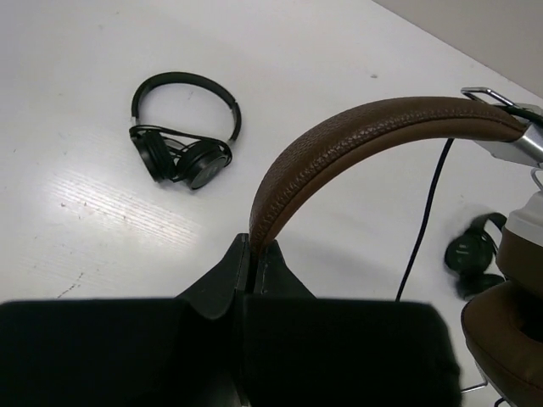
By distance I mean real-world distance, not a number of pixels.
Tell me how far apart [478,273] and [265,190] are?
531 millimetres

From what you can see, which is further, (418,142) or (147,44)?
(418,142)

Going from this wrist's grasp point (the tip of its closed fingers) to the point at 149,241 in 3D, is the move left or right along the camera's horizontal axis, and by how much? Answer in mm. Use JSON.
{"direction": "left", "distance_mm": 157}

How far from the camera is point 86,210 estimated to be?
1.406ft

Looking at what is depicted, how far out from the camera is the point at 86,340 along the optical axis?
0.032 m

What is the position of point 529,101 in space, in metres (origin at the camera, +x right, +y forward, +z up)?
(0.530, 0.678, 0.217)

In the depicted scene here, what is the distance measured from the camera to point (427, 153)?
1.934 ft

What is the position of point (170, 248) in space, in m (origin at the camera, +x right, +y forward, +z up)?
(-0.137, 0.450, -0.057)

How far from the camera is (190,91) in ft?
1.601

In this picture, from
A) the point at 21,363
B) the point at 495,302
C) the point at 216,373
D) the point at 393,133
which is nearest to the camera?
the point at 21,363

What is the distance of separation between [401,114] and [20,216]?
1.528ft

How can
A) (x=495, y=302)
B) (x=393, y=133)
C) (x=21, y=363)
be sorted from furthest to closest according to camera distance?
(x=495, y=302) > (x=393, y=133) > (x=21, y=363)

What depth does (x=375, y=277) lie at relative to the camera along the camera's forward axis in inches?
20.76

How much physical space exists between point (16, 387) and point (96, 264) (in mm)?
446

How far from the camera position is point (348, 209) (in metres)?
0.532

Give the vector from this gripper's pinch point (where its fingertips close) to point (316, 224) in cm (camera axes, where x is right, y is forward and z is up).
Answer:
(7.6, 36.4, -1.1)

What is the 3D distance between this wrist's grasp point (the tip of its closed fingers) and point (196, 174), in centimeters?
28.4

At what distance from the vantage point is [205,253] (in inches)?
18.19

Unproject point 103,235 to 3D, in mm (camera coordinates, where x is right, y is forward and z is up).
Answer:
(-219, 430, -37)

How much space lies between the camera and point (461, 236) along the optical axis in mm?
555

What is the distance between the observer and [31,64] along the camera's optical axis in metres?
0.436

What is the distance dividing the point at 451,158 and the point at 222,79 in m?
0.428

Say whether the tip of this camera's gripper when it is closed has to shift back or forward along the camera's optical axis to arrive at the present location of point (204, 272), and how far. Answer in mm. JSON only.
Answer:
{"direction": "forward", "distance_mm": 309}

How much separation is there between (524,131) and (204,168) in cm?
34.6

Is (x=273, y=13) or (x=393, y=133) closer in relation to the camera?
(x=393, y=133)

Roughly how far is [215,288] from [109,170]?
1.362 feet

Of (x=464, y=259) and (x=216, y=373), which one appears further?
(x=464, y=259)
